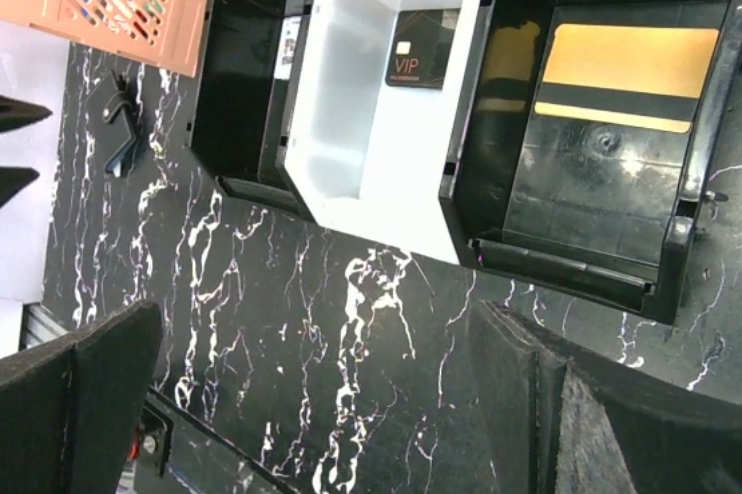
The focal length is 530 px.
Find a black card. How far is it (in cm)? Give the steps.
Location: (423, 40)
Edges: (414, 87), (428, 9)
Size in pixels = sqrt((428 - 414)^2 + (87 - 9)^2) = 79 px
True size: about 5.5 cm
Distance from the camera = focal length * true size / size in pixels = 530 * 5.5 / 79 = 36.9 cm
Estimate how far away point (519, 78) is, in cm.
30.8
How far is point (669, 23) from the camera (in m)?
0.28
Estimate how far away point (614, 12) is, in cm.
29.7
